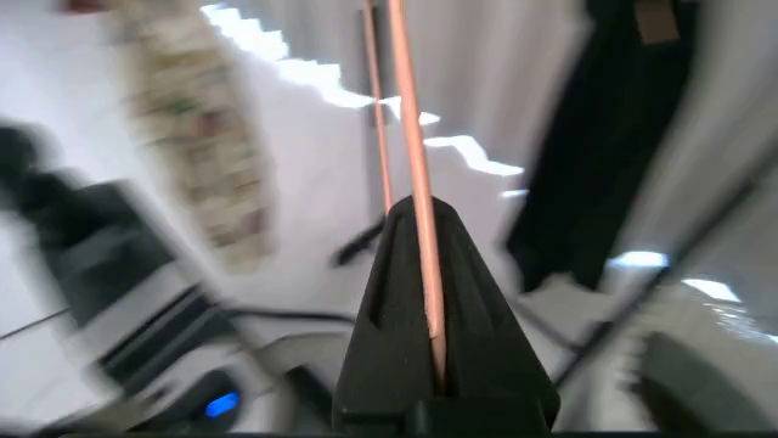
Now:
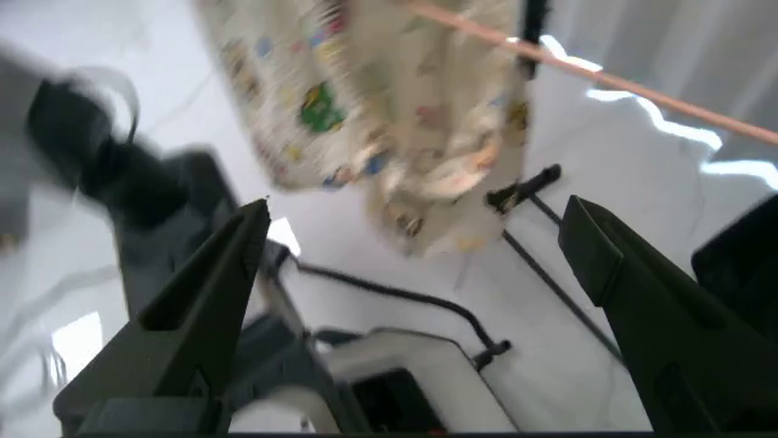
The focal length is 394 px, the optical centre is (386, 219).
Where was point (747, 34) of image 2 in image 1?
[511, 87]
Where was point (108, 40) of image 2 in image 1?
out of view
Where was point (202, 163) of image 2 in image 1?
[109, 194]
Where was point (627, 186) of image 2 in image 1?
[460, 200]
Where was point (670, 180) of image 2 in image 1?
[488, 192]
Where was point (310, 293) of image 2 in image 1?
hidden
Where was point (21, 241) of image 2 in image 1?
out of view
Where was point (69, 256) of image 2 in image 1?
out of view
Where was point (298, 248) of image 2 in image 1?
hidden
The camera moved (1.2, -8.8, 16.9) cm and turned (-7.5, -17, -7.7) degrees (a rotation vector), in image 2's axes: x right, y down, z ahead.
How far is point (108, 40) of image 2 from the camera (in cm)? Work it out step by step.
Same point in image 1: out of view, so can't triangulate
Estimated depth ≈ 192.2 cm
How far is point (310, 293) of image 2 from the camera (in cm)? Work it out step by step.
Same point in image 1: hidden, so can't triangulate
Estimated depth ≈ 112.7 cm
